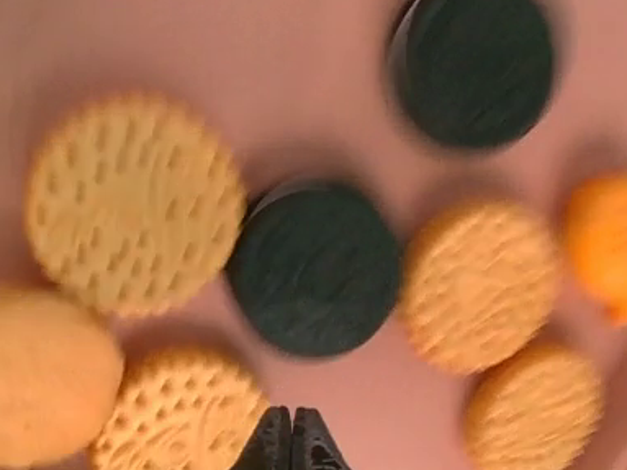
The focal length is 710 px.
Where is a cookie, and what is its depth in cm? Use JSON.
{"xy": [135, 187], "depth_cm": 16.0}
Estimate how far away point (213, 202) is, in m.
0.167
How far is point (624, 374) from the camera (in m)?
0.247
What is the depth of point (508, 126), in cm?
18.5
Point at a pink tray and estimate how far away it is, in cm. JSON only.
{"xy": [241, 25], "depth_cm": 17.1}
